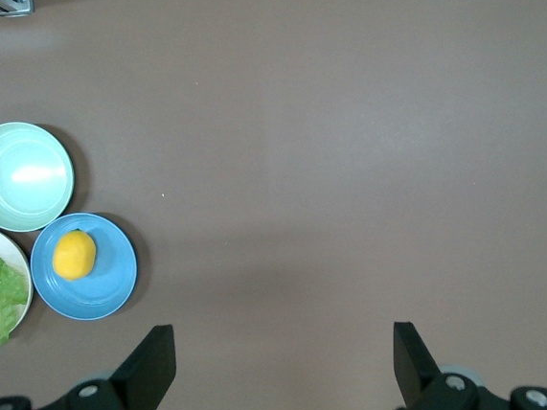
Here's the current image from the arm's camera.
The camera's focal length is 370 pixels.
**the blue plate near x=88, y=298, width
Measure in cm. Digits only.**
19.5

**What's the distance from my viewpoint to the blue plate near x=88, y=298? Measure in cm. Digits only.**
68.8

